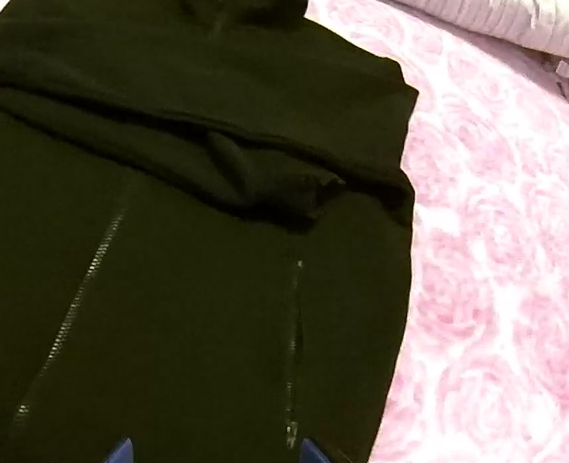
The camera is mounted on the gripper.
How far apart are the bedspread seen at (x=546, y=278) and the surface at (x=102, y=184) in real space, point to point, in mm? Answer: 480mm.
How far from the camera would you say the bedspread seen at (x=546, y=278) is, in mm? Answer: 530mm.
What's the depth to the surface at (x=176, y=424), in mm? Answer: 325mm.
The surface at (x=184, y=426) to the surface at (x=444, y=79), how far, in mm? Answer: 553mm.
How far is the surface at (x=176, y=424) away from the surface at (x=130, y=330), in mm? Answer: 78mm.
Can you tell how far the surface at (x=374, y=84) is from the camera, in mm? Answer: 572mm.
